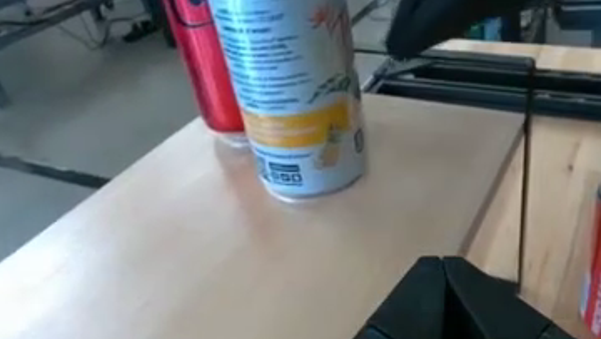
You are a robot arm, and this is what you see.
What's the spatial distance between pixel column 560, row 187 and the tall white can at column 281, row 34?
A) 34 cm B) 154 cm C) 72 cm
A) 34 cm
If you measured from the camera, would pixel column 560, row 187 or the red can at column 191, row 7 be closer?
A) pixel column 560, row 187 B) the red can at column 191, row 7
B) the red can at column 191, row 7
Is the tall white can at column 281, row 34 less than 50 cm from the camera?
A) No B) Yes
B) Yes
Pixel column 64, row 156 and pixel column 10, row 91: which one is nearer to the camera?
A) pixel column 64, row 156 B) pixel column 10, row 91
A) pixel column 64, row 156
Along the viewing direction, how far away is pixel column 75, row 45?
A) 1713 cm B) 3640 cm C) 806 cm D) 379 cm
D) 379 cm
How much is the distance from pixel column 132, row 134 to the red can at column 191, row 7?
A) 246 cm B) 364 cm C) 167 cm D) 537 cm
A) 246 cm
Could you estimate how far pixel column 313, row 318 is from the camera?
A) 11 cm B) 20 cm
B) 20 cm
